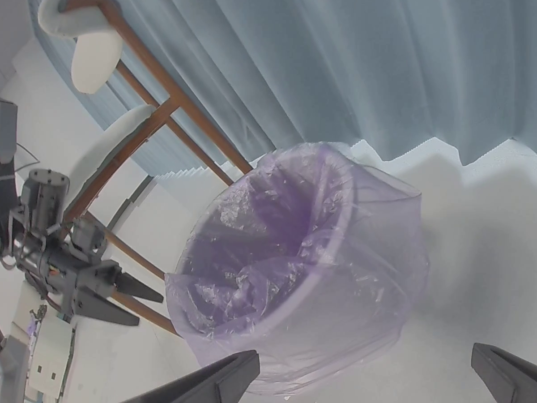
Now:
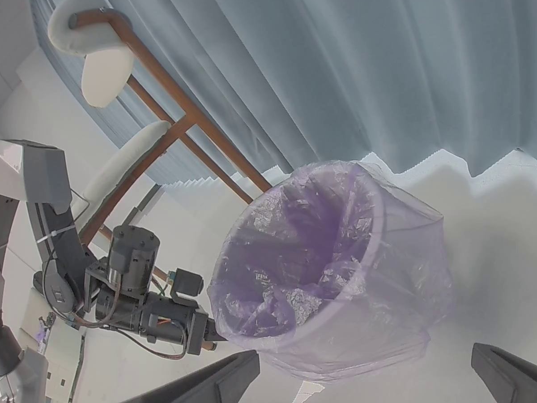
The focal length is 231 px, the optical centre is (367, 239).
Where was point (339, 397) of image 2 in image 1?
[319, 393]
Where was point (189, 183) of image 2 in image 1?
[181, 173]
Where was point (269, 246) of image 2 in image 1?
[245, 230]
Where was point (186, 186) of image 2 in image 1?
[178, 177]
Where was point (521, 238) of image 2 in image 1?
[514, 229]
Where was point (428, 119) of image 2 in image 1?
[419, 105]
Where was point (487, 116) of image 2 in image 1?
[481, 101]
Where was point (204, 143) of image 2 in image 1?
[192, 130]
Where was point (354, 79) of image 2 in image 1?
[343, 62]
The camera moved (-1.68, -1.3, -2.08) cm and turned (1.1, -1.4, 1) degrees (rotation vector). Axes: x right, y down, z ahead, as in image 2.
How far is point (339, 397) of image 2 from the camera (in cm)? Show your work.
Match in image 1: (319, 393)
Lens distortion: too large to triangulate
Depth ≈ 33.7 cm
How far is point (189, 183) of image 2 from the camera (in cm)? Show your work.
Match in image 1: (181, 173)
Lens distortion: too large to triangulate
Depth ≈ 151.2 cm
